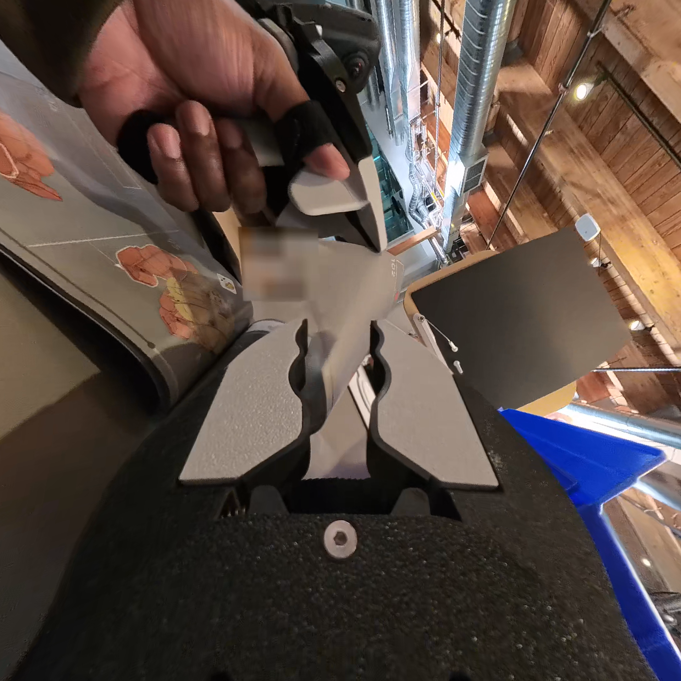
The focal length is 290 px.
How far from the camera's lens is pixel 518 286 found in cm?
58.0

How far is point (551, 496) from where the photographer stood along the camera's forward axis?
0.201 feet

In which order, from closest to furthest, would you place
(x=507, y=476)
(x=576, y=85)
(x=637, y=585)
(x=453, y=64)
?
(x=507, y=476) < (x=637, y=585) < (x=576, y=85) < (x=453, y=64)

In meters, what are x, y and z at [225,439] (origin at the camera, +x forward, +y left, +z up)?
(0.071, 0.029, -0.024)

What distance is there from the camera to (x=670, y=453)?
2.918 metres

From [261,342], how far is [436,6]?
6281 mm

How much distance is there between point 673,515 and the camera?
399.1cm

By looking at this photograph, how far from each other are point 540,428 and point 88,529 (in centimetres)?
34.1

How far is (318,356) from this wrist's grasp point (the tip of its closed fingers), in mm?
26

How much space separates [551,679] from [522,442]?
0.044 metres

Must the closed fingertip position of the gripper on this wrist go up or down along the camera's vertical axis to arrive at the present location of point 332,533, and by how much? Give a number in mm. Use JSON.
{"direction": "down", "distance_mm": 43}

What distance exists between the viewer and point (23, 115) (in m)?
0.149

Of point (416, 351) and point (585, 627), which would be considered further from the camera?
point (416, 351)

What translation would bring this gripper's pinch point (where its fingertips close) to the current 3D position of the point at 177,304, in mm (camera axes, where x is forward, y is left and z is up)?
(16, 91, 12)

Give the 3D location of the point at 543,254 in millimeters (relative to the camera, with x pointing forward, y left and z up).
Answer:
(603, -428, 181)

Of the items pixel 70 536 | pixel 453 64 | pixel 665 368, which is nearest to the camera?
pixel 70 536

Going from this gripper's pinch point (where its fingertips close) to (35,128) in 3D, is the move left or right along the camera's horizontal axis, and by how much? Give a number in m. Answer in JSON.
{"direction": "left", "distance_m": 0.161}

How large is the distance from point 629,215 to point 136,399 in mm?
4144

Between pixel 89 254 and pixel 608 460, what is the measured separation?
0.318 m

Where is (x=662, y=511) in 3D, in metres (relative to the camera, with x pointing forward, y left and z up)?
(4.173, -4.695, -2.504)

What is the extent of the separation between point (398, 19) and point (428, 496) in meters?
6.348

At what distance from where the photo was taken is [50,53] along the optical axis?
0.405 ft

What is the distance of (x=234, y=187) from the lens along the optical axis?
17.3 cm

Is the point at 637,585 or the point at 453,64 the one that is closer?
the point at 637,585

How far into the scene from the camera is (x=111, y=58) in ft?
0.427

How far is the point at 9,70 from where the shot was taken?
0.502 ft

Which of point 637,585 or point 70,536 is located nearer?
point 70,536
